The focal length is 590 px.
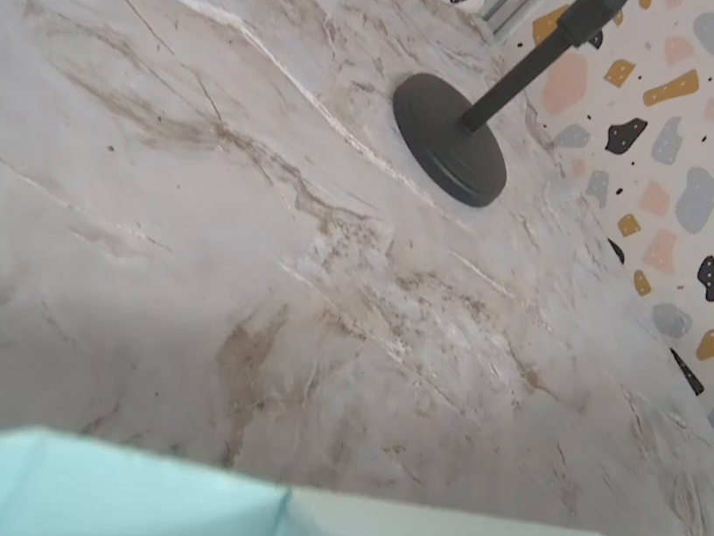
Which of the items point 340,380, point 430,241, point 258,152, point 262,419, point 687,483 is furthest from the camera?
point 687,483

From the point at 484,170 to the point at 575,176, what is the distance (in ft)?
1.011

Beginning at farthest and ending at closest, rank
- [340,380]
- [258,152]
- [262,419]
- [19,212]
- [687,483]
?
1. [687,483]
2. [258,152]
3. [340,380]
4. [262,419]
5. [19,212]

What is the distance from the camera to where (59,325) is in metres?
0.208

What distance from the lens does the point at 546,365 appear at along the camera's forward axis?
441 mm

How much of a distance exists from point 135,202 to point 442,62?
1.319 ft

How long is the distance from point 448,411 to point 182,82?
0.226 meters

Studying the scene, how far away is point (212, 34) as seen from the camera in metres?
0.364

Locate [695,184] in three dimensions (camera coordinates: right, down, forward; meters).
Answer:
(0.344, -0.076, 0.681)

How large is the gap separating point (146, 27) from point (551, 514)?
0.351 metres

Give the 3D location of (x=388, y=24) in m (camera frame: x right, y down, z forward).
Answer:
(0.022, -0.197, 0.549)

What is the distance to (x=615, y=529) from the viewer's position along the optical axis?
0.398 meters

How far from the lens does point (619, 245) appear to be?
0.723 m

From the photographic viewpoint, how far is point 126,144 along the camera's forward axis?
275mm

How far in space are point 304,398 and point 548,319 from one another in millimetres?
268

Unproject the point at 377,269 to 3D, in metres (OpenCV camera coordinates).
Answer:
(0.010, 0.003, 0.360)

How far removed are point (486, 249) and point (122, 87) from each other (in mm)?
283

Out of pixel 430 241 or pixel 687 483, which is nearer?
pixel 430 241

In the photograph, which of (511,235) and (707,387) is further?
(707,387)

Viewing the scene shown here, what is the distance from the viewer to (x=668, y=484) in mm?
478

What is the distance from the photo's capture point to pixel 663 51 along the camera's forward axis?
69.6cm

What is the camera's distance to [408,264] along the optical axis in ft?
1.259
